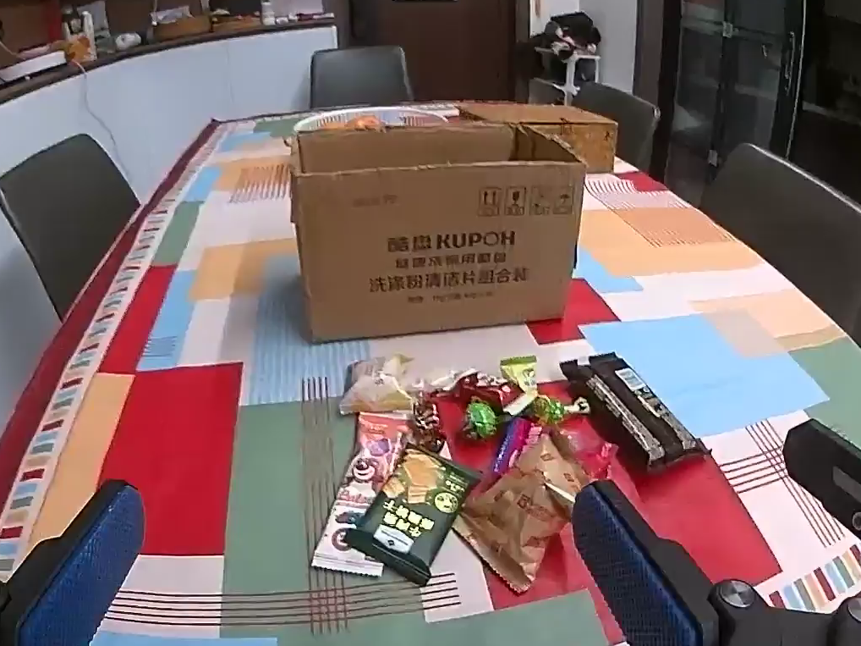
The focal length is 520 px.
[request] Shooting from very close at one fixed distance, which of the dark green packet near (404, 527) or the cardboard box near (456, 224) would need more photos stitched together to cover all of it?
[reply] the cardboard box
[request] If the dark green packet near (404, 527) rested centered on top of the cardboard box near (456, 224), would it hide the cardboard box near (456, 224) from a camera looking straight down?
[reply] no
